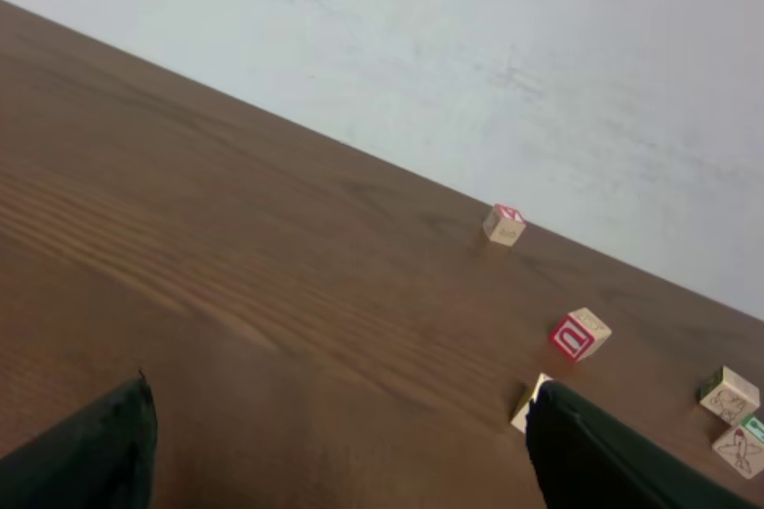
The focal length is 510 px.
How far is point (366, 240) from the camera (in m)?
0.455
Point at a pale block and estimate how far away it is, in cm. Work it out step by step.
Location: (726, 396)
Edge pixels: (717, 415), (743, 378)
Span in pixels = sqrt((743 - 717)^2 + (415 - 378)^2) = 45 px
Actual span: about 3.8 cm
Distance = focal length * actual span / span in pixels = 510 * 3.8 / 45 = 43.1 cm
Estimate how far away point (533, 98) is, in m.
0.552
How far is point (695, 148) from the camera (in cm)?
54.6
